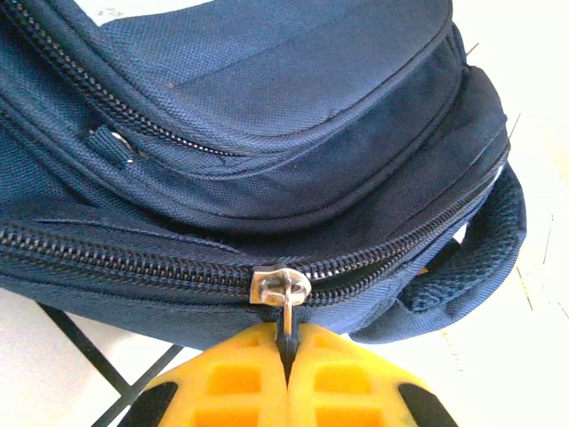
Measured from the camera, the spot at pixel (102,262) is 7.8 centimeters away.
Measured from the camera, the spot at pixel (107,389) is 11.2 centimeters away.
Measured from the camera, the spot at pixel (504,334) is 25.0 centimeters away.
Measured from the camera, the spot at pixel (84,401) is 10.8 centimeters away.
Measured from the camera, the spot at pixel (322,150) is 13.2 centimeters away.
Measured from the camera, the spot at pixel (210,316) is 8.9 centimeters away.
